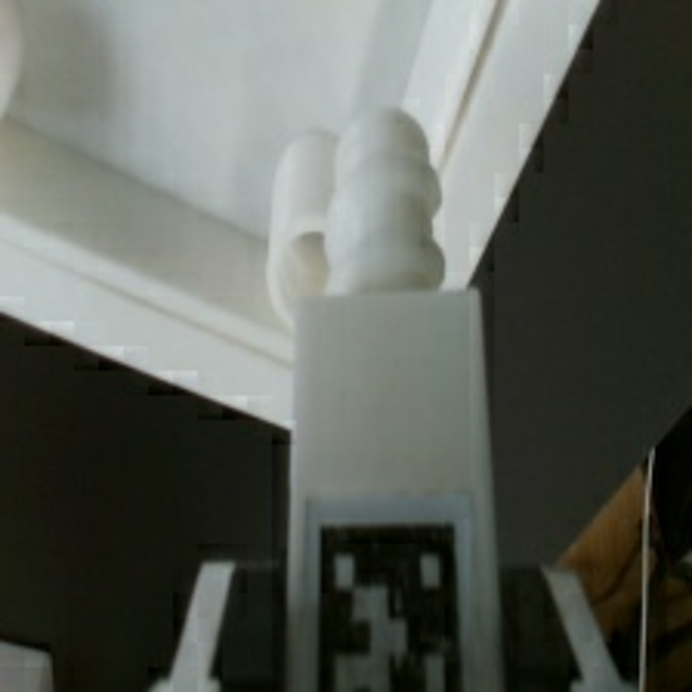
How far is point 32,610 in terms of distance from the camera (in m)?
0.318

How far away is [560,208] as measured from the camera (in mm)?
186

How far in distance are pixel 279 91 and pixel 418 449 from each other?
0.111 meters

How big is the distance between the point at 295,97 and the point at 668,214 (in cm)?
14.4

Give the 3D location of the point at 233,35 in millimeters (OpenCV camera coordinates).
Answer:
(-37, -55, 155)

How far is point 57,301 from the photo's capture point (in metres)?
0.165

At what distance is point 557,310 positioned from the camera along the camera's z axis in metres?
0.209

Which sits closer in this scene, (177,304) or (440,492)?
(440,492)

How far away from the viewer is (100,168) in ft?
0.566

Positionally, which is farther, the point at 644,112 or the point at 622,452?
the point at 622,452

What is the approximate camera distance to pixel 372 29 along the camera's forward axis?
0.155 meters

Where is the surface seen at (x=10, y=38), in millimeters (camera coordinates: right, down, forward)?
(-103, -52, 148)

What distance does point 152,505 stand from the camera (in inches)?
10.51

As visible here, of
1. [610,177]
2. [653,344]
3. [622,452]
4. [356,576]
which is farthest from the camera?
[622,452]

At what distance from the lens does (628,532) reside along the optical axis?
1.599 meters

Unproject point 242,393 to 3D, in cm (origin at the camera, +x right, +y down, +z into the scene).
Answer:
(-4.1, 1.1, 18.5)

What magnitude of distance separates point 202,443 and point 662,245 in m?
0.211

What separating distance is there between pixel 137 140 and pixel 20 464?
144 millimetres

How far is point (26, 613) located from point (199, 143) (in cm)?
25.9

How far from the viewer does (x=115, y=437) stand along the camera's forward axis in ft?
0.793

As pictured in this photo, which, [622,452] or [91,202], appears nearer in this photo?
[91,202]

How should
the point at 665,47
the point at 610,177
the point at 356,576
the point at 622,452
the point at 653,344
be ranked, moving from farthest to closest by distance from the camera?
the point at 622,452 > the point at 653,344 > the point at 610,177 > the point at 665,47 > the point at 356,576

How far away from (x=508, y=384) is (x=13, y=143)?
8.00 inches
